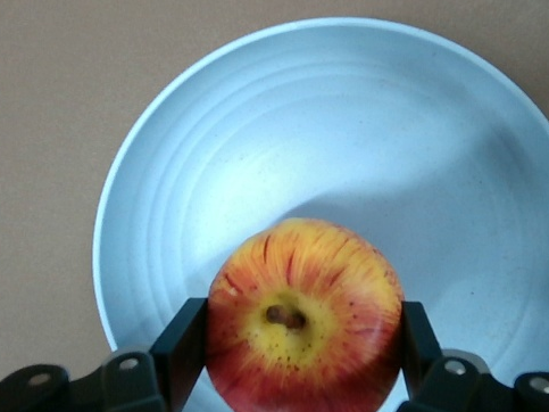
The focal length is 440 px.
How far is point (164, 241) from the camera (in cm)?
19.3
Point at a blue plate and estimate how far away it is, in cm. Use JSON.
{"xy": [372, 126], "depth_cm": 18.9}
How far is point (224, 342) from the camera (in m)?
0.14
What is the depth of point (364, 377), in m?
0.13
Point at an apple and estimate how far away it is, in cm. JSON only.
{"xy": [304, 356], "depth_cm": 13.1}
